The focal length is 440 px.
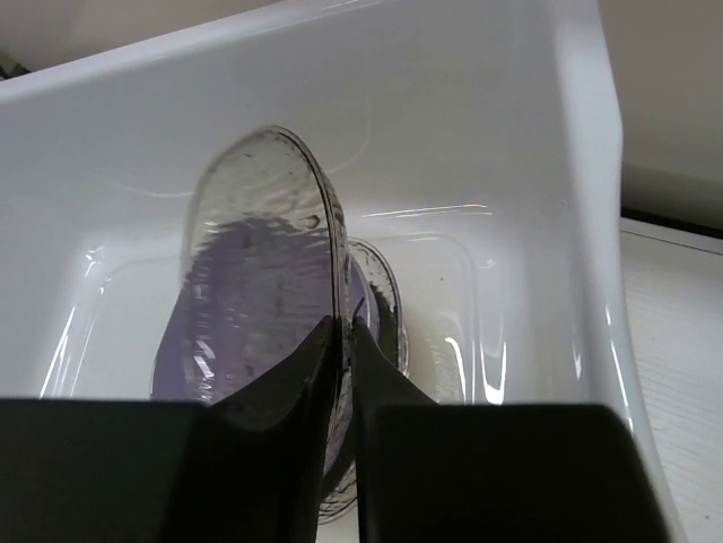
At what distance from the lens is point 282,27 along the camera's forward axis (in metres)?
0.204

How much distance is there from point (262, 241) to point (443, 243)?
5.10 inches

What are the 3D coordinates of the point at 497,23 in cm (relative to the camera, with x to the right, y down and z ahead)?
(5.4, -10.1, 17.4)

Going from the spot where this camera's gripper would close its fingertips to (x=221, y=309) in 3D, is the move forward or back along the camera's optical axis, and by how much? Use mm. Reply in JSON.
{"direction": "forward", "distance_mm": 81}

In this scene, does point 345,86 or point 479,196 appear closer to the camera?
point 345,86

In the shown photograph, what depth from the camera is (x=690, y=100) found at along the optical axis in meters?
0.192

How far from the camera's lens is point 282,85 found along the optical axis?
9.18 inches

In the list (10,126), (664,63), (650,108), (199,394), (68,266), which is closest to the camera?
(664,63)

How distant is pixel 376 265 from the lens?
21.9 centimetres

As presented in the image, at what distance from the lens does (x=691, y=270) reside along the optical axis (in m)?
0.243

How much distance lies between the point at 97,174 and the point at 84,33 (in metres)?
0.182

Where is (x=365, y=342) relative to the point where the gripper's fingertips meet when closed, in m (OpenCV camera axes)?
(0.007, 0.001, -0.029)

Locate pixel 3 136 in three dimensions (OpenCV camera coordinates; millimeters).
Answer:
(-235, -93, 287)

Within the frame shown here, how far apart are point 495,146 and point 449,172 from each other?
0.041m

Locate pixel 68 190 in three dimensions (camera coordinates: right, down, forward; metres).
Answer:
(-0.226, -0.067, 0.337)

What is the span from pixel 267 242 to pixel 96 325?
0.788ft

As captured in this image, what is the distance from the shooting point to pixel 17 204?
1.102 ft

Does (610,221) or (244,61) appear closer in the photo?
(610,221)

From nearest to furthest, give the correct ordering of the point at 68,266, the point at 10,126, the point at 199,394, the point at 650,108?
the point at 650,108 < the point at 199,394 < the point at 10,126 < the point at 68,266

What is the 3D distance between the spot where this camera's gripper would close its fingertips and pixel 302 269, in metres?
0.055

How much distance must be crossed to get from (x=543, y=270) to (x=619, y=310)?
15.7cm

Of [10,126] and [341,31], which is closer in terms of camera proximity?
[341,31]

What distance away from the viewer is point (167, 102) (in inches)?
9.89

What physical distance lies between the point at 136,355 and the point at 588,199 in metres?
0.332

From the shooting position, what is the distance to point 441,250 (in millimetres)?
292

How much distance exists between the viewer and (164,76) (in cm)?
23.5

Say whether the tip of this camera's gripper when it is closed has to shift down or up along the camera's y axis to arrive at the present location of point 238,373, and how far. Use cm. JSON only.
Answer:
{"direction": "down", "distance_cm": 3.1}
